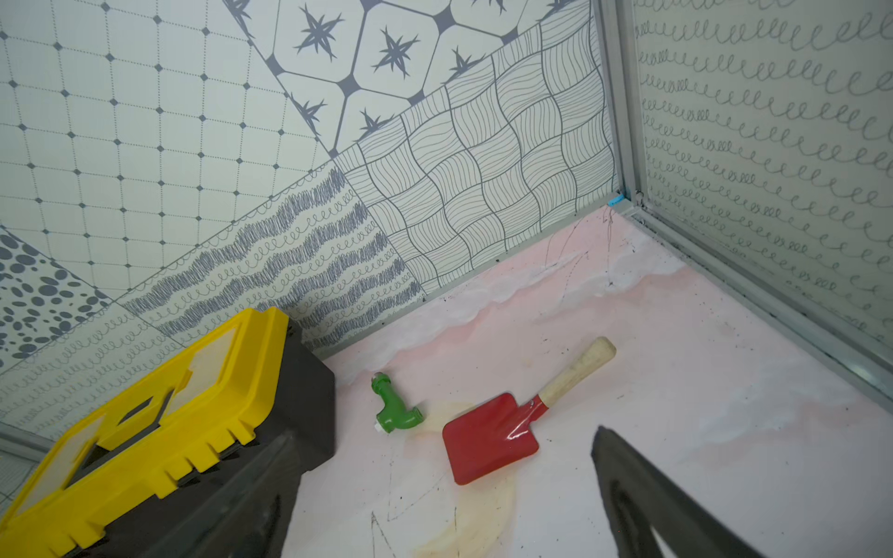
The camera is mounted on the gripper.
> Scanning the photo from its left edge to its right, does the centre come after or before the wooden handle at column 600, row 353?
before
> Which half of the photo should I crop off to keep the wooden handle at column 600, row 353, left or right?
left
